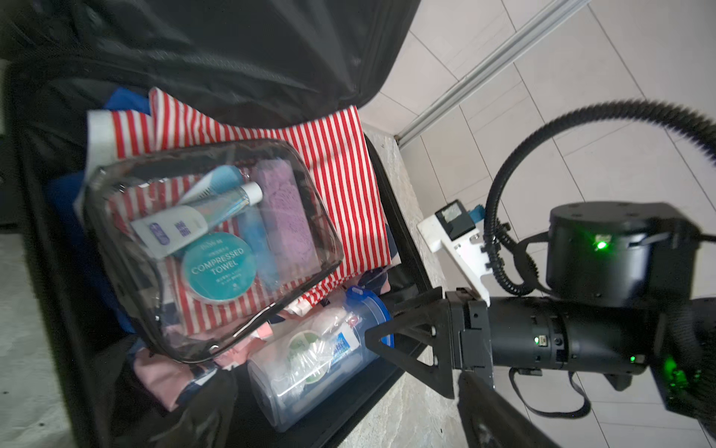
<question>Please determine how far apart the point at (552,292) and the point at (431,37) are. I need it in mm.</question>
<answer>The distance is about 501 millimeters.</answer>
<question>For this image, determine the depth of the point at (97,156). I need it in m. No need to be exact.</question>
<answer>I'd estimate 0.19 meters.</answer>
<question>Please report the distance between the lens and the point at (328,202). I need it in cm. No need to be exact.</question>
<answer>32 centimeters, roughly.</answer>
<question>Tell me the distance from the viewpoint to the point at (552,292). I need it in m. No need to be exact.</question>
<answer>About 0.20 meters.</answer>
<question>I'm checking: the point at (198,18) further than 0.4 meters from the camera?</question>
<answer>No</answer>
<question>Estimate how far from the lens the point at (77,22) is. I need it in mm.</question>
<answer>It's about 198 millimeters away.</answer>
